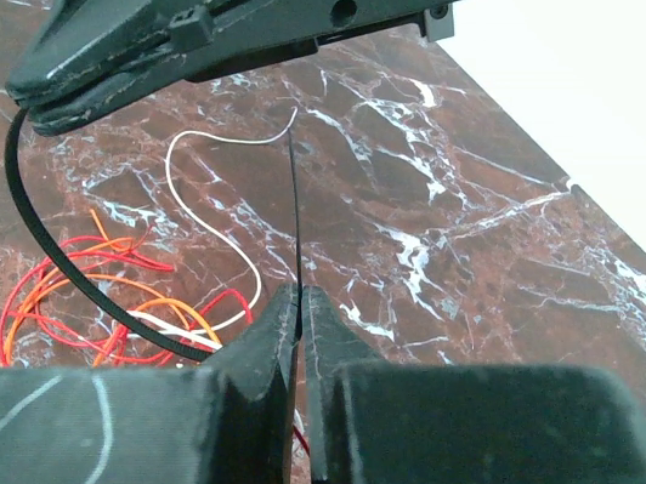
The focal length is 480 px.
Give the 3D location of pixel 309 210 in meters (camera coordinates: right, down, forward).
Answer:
(-0.012, -0.025, 0.383)

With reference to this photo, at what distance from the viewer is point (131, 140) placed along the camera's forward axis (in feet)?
1.216

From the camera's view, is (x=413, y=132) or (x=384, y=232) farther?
(x=413, y=132)

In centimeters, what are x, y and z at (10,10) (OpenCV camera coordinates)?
(-30.0, -22.2, 43.8)

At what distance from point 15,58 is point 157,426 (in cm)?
46.9

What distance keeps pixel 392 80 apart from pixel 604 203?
286 mm

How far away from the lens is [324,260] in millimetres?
352

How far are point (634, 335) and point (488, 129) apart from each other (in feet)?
0.945

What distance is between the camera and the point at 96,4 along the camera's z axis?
109 millimetres

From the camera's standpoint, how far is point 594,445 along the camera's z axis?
0.110ft

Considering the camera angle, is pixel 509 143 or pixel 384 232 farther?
pixel 509 143

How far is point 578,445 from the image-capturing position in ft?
0.106

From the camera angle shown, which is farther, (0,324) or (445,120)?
(445,120)

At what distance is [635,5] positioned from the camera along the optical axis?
20.51 inches

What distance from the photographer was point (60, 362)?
24.0 centimetres

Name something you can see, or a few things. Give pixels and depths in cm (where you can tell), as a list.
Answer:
- counter [458, 245]: 41.4 cm
- zip tie [54, 251]

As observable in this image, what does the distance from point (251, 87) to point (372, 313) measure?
27.6 cm

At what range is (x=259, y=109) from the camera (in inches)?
18.02
